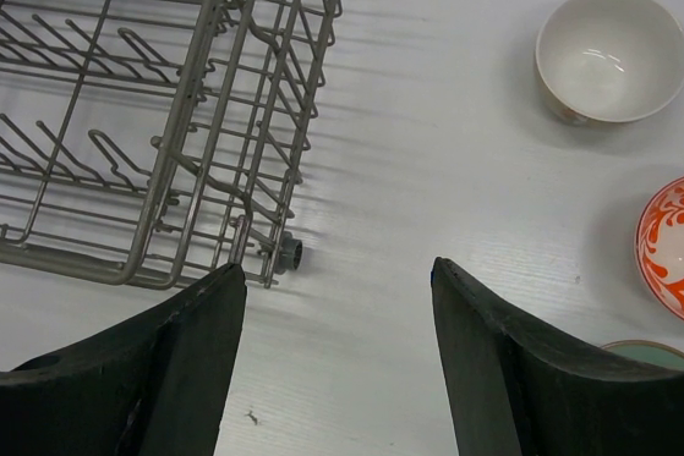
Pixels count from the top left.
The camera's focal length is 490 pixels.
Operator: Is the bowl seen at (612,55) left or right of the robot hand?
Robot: right
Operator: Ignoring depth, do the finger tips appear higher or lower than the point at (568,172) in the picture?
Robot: lower
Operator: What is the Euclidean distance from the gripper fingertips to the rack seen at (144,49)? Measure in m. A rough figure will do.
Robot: 0.41 m
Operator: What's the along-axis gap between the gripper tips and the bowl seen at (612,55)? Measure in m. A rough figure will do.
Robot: 0.28 m
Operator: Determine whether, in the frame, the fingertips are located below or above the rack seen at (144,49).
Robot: below
